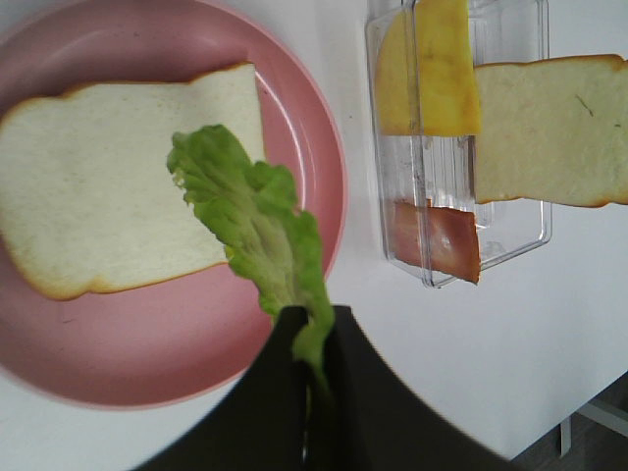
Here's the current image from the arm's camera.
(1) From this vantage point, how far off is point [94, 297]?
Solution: It's roughly 10.0 inches from the lens.
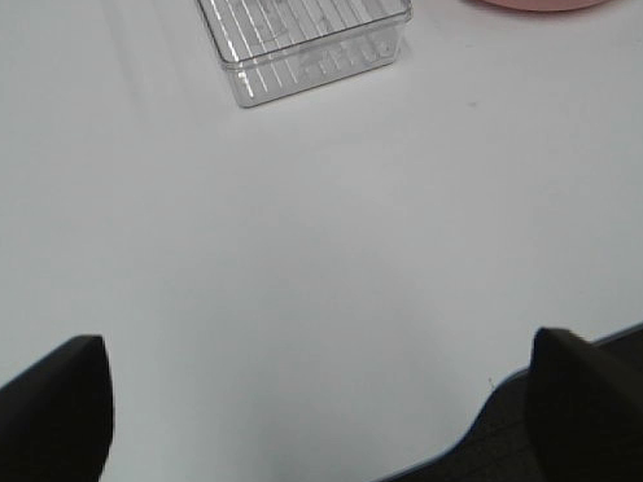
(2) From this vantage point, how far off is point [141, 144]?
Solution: It's roughly 17.0 inches from the lens.
